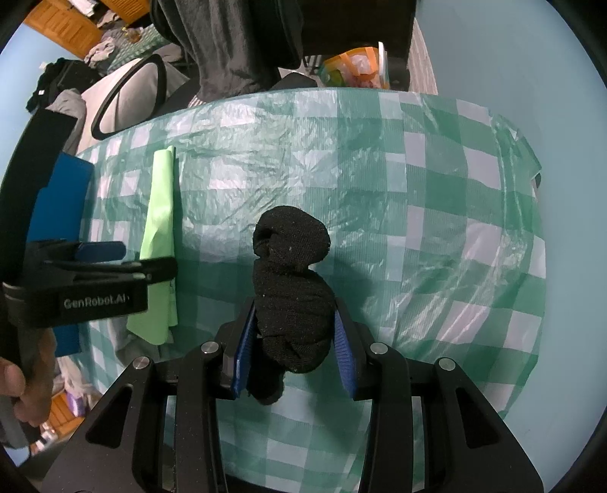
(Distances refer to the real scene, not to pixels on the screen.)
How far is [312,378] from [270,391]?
0.066 metres

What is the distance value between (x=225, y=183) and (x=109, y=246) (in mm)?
125

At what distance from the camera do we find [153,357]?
0.172 m

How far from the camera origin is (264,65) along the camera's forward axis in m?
0.366

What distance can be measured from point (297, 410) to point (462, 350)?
0.130m

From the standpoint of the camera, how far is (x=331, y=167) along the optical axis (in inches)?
6.26

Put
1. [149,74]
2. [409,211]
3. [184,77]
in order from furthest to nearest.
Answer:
[184,77] > [149,74] > [409,211]

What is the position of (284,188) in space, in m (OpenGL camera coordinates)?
(-0.007, 0.042, -0.166)

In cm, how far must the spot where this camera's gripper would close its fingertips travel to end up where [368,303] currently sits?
5.0

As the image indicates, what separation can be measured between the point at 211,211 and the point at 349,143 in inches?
4.74

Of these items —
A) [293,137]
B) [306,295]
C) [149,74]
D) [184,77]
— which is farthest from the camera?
[184,77]

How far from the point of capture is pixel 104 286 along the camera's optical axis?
8.4 cm

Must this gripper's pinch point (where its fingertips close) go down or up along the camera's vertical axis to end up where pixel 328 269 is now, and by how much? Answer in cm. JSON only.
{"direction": "up", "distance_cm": 2.1}

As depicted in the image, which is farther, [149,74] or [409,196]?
[149,74]

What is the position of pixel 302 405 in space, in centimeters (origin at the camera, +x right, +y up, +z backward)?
(0.7, -12.0, -14.6)

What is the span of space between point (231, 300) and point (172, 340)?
0.078m

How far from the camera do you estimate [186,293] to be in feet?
0.591

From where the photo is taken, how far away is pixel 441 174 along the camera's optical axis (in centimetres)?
13.8

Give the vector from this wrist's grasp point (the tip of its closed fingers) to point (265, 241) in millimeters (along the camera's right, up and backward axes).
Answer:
(-15, 39, 19)

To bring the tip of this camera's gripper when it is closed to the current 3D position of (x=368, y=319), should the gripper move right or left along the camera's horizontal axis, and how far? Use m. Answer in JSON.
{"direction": "right", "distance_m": 0.047}

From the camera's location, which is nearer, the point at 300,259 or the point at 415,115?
the point at 300,259

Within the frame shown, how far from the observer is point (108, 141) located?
24.1 cm

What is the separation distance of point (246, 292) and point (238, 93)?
1.483ft

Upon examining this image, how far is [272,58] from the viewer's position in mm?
345

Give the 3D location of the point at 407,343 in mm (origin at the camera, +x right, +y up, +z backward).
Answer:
(75, -65, -133)

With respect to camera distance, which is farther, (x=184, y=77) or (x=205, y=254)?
(x=184, y=77)

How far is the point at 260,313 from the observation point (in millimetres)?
97
